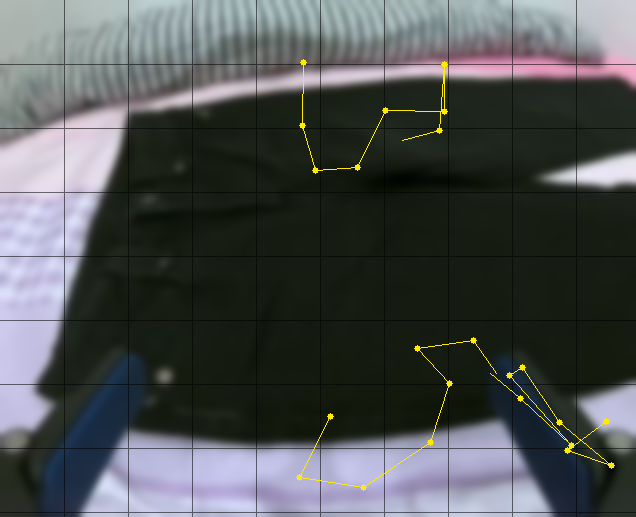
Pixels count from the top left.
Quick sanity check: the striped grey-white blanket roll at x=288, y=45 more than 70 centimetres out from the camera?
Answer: Nope
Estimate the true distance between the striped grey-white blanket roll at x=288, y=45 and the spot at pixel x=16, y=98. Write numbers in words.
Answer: Forty centimetres
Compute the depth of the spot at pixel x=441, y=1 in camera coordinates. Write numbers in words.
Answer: Fifty-two centimetres
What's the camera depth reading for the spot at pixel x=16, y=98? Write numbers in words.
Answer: Forty-five centimetres
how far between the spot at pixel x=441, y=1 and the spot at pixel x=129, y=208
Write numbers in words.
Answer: Fifty-one centimetres
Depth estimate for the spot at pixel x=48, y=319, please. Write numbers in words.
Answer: Twenty-nine centimetres
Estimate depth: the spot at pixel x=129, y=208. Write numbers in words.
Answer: Thirty-five centimetres
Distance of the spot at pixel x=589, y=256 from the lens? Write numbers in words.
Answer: Twenty-nine centimetres
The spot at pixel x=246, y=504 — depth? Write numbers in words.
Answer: Twenty centimetres
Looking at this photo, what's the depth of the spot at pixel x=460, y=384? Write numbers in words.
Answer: Twenty-four centimetres
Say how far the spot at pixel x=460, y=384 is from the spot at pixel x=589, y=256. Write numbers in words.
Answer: Seventeen centimetres
